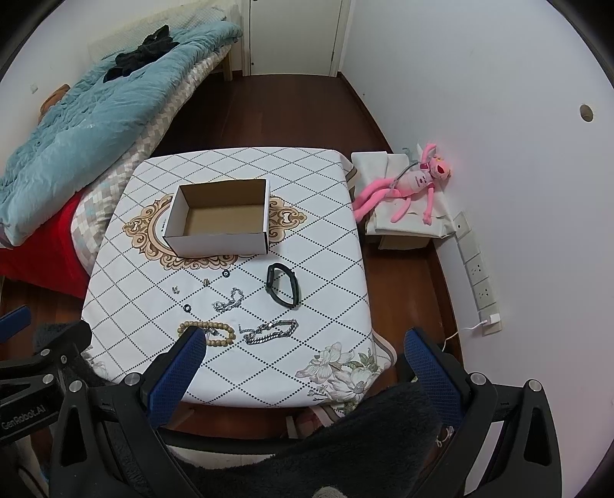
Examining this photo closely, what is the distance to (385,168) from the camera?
2.954ft

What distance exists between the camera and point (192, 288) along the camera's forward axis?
377 mm

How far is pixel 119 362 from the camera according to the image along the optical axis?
295 mm

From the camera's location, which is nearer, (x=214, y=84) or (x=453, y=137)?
(x=453, y=137)

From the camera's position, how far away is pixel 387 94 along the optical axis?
42.18 inches

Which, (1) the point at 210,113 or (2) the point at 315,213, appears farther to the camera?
(1) the point at 210,113

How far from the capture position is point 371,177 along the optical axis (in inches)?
34.40

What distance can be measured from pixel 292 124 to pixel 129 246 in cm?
129.2

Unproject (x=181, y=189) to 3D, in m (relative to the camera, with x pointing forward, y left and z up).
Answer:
(0.397, 0.238, 0.137)

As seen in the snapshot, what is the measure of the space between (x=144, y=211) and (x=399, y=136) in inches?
47.00

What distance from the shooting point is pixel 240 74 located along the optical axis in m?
1.713

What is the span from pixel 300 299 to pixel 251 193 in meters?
0.221

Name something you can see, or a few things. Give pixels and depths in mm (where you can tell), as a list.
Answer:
- thick silver chain (271, 331)
- empty white cardboard box (219, 220): 438 mm
- thin silver chain (232, 303)
- wooden bead bracelet (215, 333)
- patterned table (326, 268): 415 mm
- pink plush toy (413, 184): 802 mm

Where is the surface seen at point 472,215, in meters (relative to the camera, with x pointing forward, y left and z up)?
(0.647, -0.570, 0.154)

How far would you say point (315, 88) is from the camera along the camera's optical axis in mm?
1654

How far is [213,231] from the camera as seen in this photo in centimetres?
42.7

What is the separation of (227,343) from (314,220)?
0.277 m
